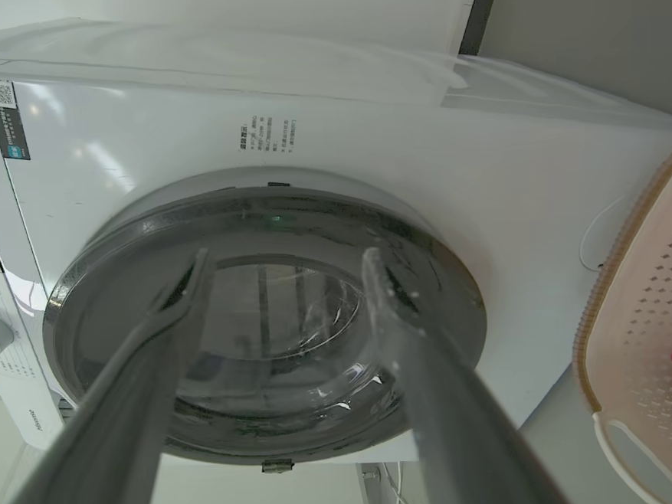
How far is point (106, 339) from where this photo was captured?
38.0 centimetres

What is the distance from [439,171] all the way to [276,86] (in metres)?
0.183

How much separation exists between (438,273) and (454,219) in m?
0.073

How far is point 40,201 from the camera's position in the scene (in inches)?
12.63

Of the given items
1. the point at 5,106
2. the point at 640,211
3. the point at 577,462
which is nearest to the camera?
the point at 5,106

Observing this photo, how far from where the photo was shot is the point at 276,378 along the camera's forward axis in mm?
565

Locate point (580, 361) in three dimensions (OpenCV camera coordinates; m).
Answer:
(0.282, 0.127, 0.477)

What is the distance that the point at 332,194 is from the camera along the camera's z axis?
0.342m

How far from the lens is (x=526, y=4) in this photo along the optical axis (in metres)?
0.746

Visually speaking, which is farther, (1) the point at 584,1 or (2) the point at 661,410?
(1) the point at 584,1

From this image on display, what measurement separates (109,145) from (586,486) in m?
0.772

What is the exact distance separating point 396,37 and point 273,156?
727 mm

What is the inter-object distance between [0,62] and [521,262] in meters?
0.589

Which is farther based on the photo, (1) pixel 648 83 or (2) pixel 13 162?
(1) pixel 648 83

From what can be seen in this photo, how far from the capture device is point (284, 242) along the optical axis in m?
0.338

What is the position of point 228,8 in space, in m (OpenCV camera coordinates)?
(-0.238, -0.546, 0.795)

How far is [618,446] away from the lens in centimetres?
44.2

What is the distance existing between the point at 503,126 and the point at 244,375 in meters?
0.464

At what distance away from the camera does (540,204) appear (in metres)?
0.444

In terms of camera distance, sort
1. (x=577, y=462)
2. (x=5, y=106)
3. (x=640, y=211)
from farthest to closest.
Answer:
(x=577, y=462)
(x=640, y=211)
(x=5, y=106)

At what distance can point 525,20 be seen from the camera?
75.9cm

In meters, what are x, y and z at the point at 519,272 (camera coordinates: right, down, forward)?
(0.221, 0.024, 0.493)
